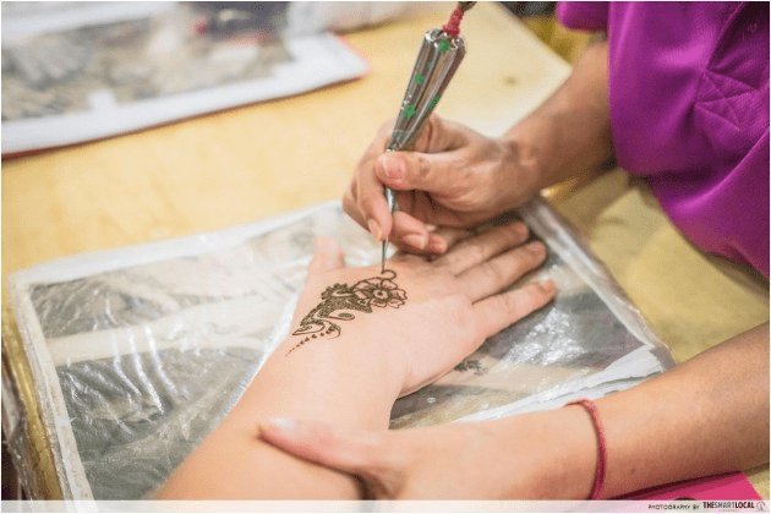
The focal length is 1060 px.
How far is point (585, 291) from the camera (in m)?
0.763
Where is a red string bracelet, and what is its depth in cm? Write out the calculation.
Pixel: (600, 446)
Edges: (590, 400), (599, 497)
Size in pixels = √((599 − 590)² + (497 − 400)²) = 97 px
True size ≈ 5.5 cm
Distance = focal length × true size ÷ size in pixels = 1060 × 5.5 ÷ 97 = 60.1 cm
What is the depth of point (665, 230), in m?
0.832
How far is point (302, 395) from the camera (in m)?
0.618
